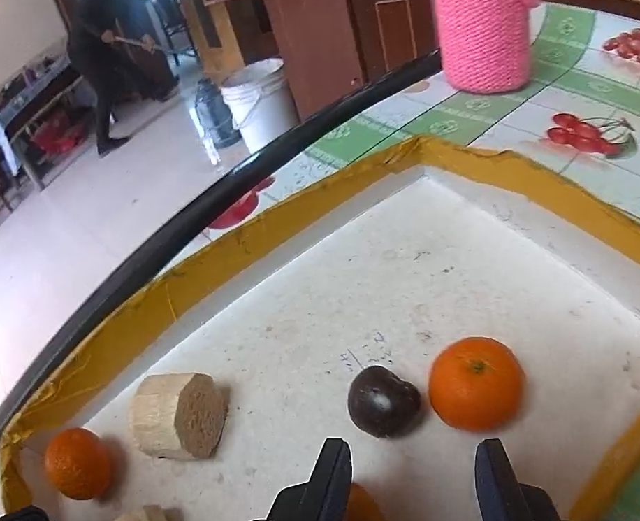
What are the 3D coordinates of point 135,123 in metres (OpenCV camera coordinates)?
(-1.469, -1.103, 3.038)

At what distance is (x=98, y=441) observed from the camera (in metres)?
0.172

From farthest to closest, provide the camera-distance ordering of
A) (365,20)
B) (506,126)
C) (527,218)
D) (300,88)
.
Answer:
(300,88) → (365,20) → (506,126) → (527,218)

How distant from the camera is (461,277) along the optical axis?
197 mm

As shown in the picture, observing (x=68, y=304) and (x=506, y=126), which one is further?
(x=68, y=304)

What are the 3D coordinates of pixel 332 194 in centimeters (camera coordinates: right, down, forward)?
(0.6, -3.5, 23.0)

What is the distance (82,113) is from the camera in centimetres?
345.8

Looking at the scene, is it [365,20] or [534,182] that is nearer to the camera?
[534,182]

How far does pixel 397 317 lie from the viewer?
19.1cm

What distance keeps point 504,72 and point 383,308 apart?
0.241 meters

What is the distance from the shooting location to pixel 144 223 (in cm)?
187.8

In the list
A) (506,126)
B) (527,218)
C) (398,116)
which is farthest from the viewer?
(398,116)

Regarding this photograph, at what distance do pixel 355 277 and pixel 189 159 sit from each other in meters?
2.168

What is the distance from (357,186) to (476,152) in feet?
0.219

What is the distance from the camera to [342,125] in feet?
1.084

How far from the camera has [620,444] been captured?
0.120m

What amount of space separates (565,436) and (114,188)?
259.0 centimetres

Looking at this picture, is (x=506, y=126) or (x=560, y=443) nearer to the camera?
(x=560, y=443)

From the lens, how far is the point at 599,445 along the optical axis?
123 millimetres

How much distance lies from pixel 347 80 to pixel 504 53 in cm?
120.9

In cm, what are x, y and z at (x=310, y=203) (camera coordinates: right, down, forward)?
(-0.5, -3.0, 22.6)

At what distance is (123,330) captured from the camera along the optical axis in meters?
0.198

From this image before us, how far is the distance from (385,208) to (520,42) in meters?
0.196
